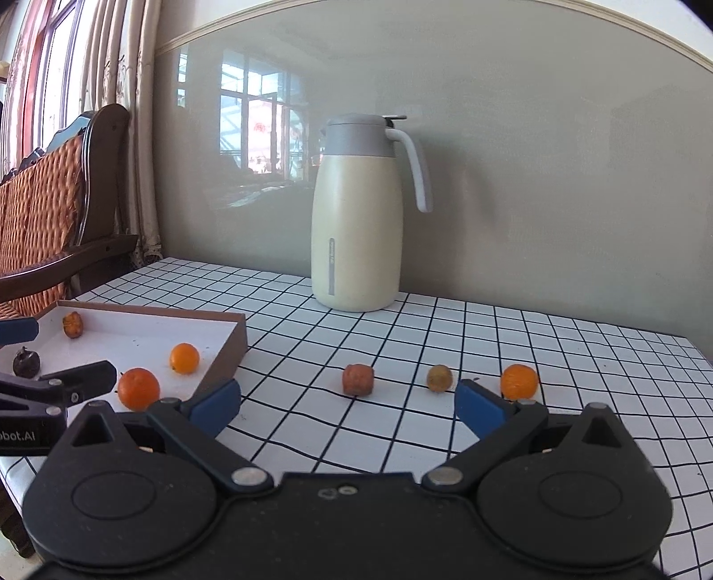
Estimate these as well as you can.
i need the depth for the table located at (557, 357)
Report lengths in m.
0.358 m

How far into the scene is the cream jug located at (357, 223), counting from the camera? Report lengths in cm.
42.2 cm

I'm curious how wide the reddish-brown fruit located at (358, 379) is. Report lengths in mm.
30 mm

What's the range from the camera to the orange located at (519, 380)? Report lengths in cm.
27.8 cm

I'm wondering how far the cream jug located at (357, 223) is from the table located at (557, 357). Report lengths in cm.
31.2 cm

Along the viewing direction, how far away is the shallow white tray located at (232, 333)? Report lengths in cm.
31.7 cm

